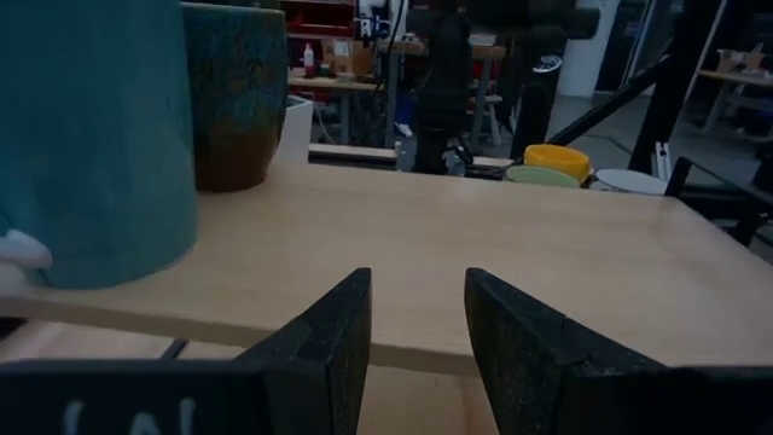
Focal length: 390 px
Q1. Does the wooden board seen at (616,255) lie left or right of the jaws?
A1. Right for the wooden board seen at (616,255).

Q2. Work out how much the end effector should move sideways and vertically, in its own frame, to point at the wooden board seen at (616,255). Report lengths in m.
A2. It's 0.120 meters right and 0.040 meters down in the gripper's frame.

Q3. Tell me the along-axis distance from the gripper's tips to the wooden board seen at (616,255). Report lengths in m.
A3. 0.107 meters from the fingertips.

